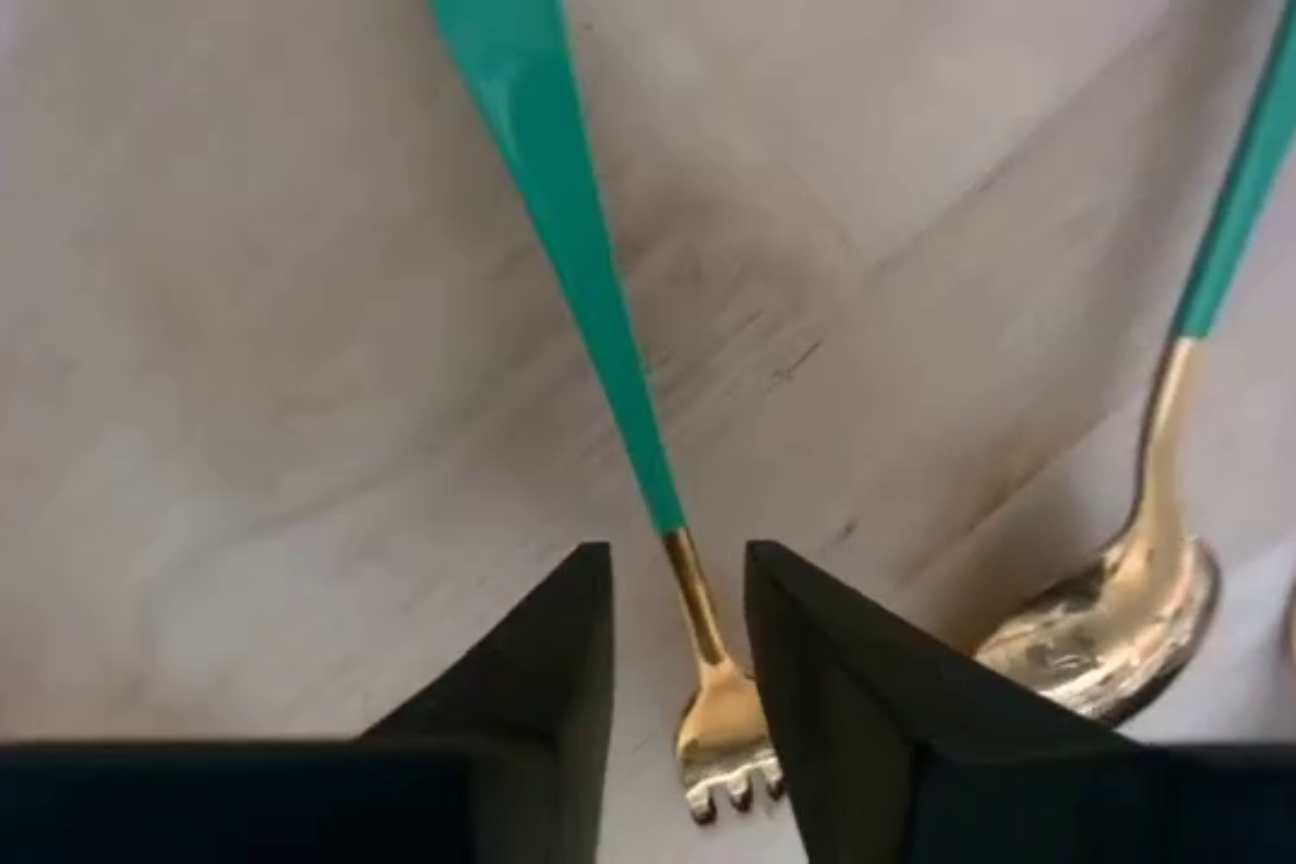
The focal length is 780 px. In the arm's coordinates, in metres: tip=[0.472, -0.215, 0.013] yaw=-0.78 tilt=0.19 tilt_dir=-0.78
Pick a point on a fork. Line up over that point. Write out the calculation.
Fork: pixel (634, 426)
Spot straight below the gripper: (649, 534)
Error right in the picture ≈ -0.004 m
Error up in the picture ≈ 0.020 m
Picture right, in the arm's axes = (cos(yaw), sin(yaw)) = (cos(-0.78), sin(-0.78)) = (0.711, -0.703)
Picture up, in the arm's axes = (-sin(yaw), cos(yaw)) = (0.703, 0.711)
Move = error right × picture right + error up × picture up = -0.004 × (0.711, -0.703) + 0.020 × (0.703, 0.711) = (0.011, 0.017) m
New position = tip + move = (0.472, -0.215) + (0.011, 0.017) = (0.483, -0.198) m
Distance to move = √(0.011² + 0.017²) = 0.02025 m
Lined up before moving (within 0.02 m)? 0.02025 ≥ 0.02, so no
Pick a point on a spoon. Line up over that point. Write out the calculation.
Spoon: pixel (1170, 481)
Spot straight below the gripper: (649, 534)
Error right in the picture ≈ 0.085 m
Error up in the picture ≈ 0.005 m
Picture right, in the arm's axes = (cos(yaw), sin(yaw)) = (cos(-0.78), sin(-0.78)) = (0.711, -0.703)
Picture up, in the arm's axes = (-sin(yaw), cos(yaw)) = (0.703, 0.711)
Move = error right × picture right + error up × picture up = 0.085 × (0.711, -0.703) + 0.005 × (0.703, 0.711) = (0.064, -0.056) m
New position = tip + move = (0.472, -0.215) + (0.064, -0.056) = (0.536, -0.271) m
Distance to move = √(0.064² + (-0.056)²) = 0.085 m
Lined up before moving (within 0.02 m)? 0.085 ≥ 0.02, so no
